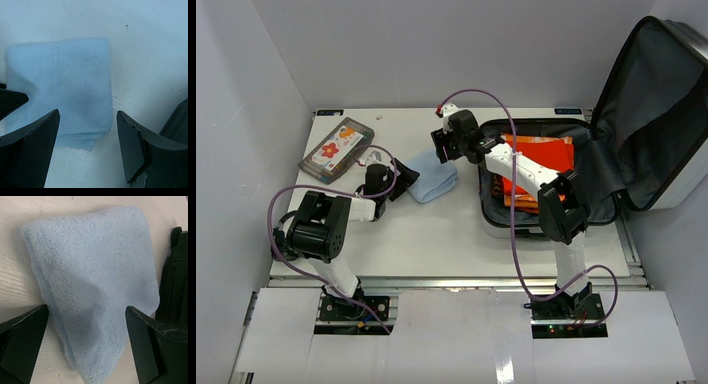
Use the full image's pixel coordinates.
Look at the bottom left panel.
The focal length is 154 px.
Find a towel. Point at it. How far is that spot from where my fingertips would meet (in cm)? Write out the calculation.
Where the fingertips would meet: pixel (85, 308), depth: about 14.9 cm
Towel: pixel (94, 282), depth: about 15.8 cm
Ahead = object depth - fingertip depth = 15.8 - 14.9 = 0.9 cm
Right of the fingertips: about 0.9 cm
Down from the fingertips: about -2.6 cm
Total distance = sqrt(ahead^2 + right^2 + down^2) = sqrt(0.9^2 + 0.9^2 + (-2.6)^2) = 2.9 cm
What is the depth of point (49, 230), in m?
0.125
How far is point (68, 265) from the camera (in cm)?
13.6
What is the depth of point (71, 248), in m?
0.138
